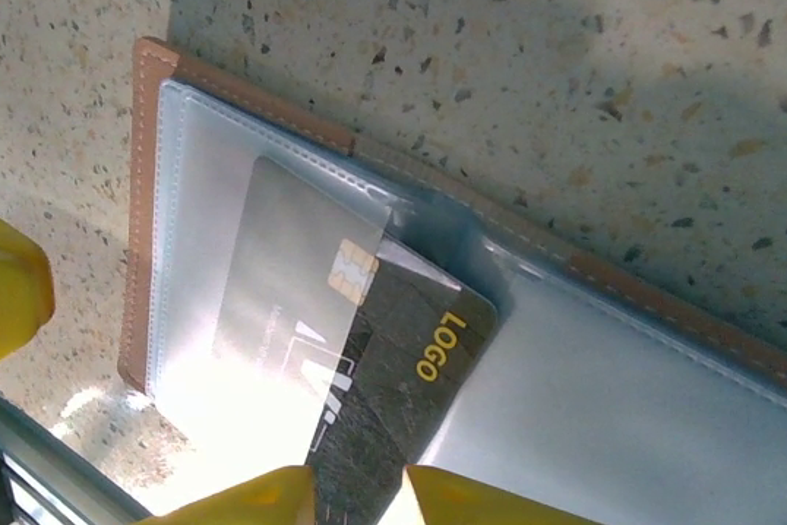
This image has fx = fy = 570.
> Please report the left/right offset of the dark credit card at (x=338, y=312) from the gripper. Give it in centimeters.
left: 0.3
> remaining end effector advance to the dark credit card at (x=338, y=312)? Give it in centimeters. Leave out the unit.
2.8
> From the wrist camera's point of view, how high or low is the dark credit card at (x=338, y=312) relative to the gripper's aim? Give it in centimeters.
up: 1.9
